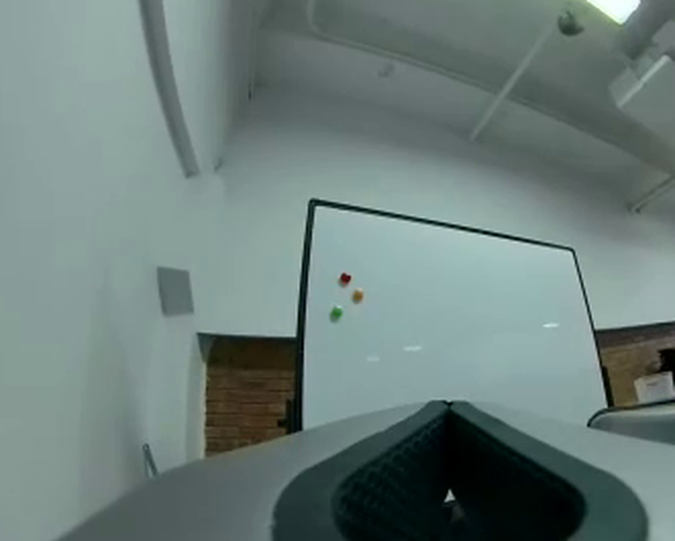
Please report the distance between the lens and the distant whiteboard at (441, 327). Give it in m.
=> 0.88 m.
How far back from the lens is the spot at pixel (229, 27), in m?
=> 1.35 m.
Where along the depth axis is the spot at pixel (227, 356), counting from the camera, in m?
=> 1.56 m.
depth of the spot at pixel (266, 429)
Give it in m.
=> 1.46 m.
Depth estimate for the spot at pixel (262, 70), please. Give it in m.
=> 1.96 m.
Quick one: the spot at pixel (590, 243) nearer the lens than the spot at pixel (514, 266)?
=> No.
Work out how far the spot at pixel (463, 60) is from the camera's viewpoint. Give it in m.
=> 1.78 m.
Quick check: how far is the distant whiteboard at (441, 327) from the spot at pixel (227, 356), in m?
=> 1.12 m.
